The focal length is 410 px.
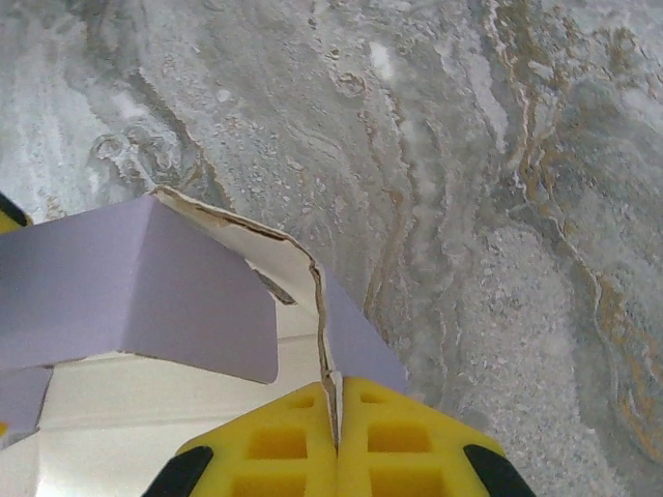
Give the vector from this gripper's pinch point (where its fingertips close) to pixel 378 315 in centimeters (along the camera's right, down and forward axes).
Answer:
(2.4, 0.1, 12.8)

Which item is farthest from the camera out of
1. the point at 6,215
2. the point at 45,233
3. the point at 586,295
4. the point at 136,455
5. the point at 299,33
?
the point at 299,33

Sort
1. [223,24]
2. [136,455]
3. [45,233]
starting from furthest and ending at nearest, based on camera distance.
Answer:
[223,24] > [136,455] > [45,233]

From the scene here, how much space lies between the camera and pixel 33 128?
12.98 inches

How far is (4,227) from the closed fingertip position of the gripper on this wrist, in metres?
0.139

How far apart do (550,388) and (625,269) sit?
0.230 feet

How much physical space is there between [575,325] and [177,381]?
0.704 ft

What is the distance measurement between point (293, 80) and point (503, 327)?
208 millimetres

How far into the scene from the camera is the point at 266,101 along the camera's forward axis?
0.916ft

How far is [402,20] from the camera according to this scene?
271 mm

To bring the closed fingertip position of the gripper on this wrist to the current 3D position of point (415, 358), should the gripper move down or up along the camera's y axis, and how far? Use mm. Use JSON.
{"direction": "down", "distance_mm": 22}

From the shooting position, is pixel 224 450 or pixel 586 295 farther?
pixel 586 295

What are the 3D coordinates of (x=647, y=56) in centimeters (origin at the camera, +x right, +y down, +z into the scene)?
(17.6, -10.8, 22.4)

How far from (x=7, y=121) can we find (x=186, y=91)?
0.172 meters

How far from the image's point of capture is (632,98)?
22.0 cm

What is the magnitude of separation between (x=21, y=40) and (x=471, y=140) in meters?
0.406

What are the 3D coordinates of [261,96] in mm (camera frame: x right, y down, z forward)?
(-50, -106, 282)

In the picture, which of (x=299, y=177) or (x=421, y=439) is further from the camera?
(x=299, y=177)

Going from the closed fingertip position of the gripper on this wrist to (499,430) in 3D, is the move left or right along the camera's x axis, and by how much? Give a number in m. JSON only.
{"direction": "right", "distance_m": 0.079}

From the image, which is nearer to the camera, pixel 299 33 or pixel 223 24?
pixel 299 33

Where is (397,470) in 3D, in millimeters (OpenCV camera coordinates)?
(9, 32, 58)

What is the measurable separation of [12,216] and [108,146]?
0.172 meters

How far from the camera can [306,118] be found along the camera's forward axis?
0.268 meters

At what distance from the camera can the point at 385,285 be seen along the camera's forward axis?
22.5cm

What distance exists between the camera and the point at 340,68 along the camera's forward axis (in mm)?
272

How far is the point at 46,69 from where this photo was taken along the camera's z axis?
0.345 metres

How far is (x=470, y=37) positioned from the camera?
10.02 inches
